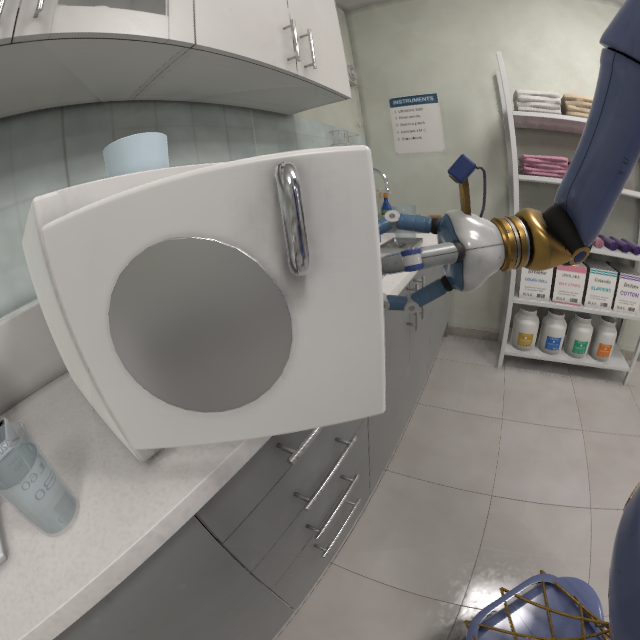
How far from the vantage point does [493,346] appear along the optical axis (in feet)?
6.437

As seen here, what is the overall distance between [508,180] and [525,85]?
700mm

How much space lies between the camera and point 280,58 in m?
0.632

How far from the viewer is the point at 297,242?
14.9cm

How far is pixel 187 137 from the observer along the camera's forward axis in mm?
784

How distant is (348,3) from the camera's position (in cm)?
128.8

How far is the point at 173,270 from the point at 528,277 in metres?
1.823

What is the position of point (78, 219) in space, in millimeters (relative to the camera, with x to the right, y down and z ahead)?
(-167, -69, 149)

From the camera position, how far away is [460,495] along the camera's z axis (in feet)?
3.282

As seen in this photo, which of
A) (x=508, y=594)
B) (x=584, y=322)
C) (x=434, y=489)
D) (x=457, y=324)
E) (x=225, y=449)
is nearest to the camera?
(x=225, y=449)

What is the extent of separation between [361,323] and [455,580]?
43.38 inches

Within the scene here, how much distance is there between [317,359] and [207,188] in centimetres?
14.2

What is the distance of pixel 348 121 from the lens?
1.662 m

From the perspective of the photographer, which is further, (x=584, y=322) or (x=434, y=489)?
(x=584, y=322)

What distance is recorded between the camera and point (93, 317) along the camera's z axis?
0.178 meters

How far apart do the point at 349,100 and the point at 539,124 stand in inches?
49.10

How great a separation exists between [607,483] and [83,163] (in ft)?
7.448

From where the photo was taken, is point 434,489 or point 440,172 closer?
point 434,489

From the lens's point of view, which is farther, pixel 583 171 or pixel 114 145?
pixel 114 145

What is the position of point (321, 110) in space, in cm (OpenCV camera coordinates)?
(0.8, -118.4, 139.3)

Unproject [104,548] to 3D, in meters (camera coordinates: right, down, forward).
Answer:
(-0.205, 0.218, 0.169)

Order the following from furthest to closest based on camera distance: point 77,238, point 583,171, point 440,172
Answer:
point 440,172, point 583,171, point 77,238

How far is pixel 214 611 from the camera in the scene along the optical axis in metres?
0.311
